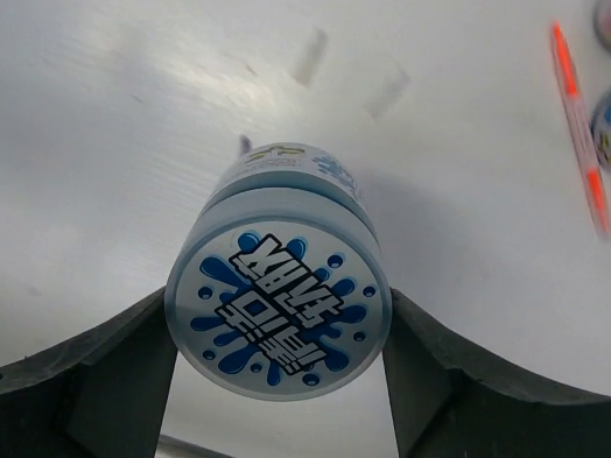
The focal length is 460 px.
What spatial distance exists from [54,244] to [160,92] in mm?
133

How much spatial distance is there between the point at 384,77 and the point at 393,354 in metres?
0.22

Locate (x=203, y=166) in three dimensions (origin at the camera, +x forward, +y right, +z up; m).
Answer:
(0.308, -0.069, 0.042)

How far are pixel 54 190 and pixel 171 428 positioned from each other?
0.655ft

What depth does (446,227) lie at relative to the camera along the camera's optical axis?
0.32 metres

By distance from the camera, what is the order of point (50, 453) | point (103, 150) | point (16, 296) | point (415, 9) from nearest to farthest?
point (50, 453) < point (415, 9) < point (103, 150) < point (16, 296)

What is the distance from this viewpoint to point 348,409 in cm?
34.6

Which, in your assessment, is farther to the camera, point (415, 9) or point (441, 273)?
point (441, 273)

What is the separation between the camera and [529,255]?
1.043 ft

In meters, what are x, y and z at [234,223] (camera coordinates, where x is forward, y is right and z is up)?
(0.115, -0.018, 0.001)

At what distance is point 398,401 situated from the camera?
0.384ft

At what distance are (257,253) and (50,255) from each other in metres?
0.27

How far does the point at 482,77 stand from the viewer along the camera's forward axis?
0.29 m

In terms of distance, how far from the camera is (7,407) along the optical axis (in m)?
0.06

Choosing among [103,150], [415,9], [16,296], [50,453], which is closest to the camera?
[50,453]

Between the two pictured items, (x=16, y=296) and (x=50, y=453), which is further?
(x=16, y=296)

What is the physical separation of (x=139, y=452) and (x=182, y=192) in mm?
224

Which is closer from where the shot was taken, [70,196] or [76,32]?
[76,32]

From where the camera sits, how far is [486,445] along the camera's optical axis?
0.210 feet

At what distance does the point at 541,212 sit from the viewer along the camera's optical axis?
311 mm

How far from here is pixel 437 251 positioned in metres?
0.32

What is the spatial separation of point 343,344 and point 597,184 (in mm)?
259

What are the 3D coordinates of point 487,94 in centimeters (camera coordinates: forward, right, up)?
(29.6, 11.7, 8.6)
